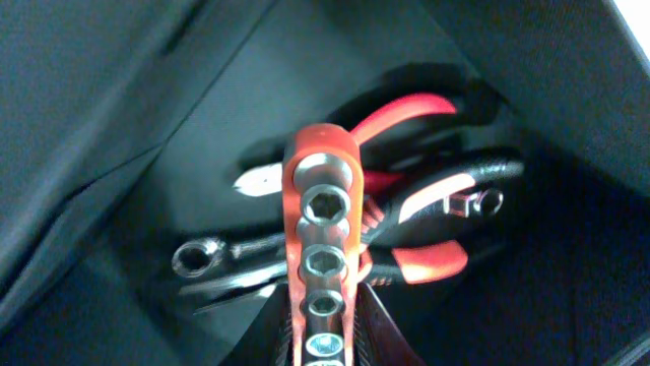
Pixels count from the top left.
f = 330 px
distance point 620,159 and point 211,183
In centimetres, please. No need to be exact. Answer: 17
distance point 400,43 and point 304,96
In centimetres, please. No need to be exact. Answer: 5
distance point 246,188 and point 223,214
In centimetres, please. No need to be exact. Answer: 2
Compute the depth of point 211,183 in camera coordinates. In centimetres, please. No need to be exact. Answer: 16
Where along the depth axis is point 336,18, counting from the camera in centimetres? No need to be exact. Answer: 14
